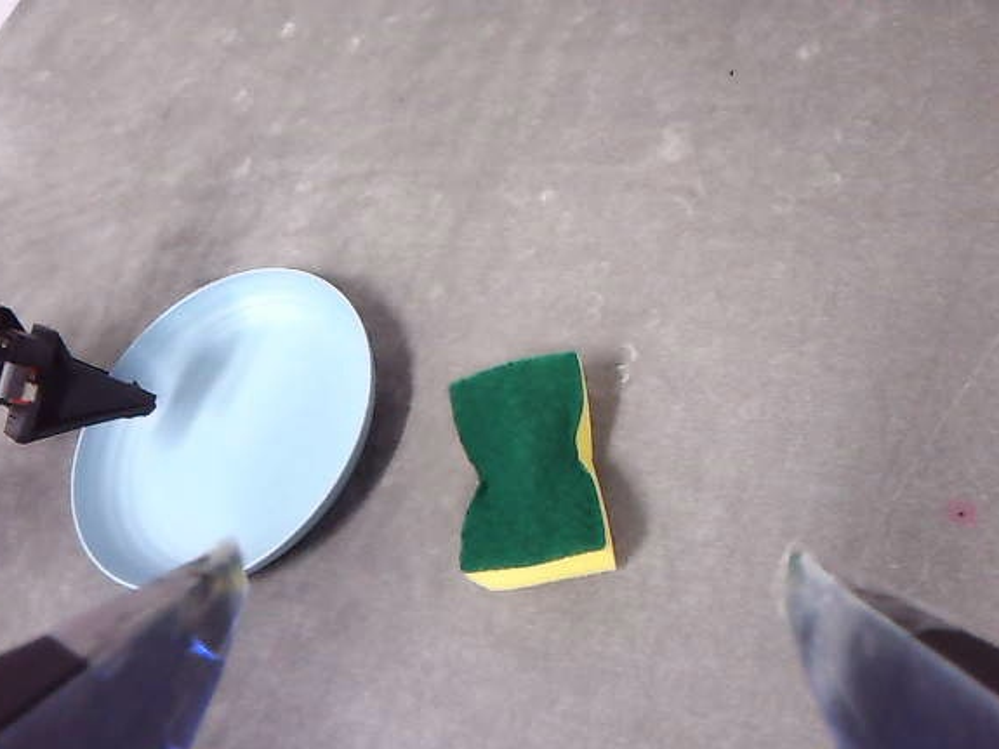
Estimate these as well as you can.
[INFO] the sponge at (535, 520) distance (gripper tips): 21 centimeters.
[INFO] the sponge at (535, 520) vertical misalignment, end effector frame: Down 9 centimeters.
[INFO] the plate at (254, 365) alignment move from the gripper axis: Left 16 centimeters, down 7 centimeters.
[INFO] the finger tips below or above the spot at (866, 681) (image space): Above.
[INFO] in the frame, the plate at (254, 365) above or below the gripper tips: Above.
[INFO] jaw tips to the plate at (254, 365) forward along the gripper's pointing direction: 35 centimeters.
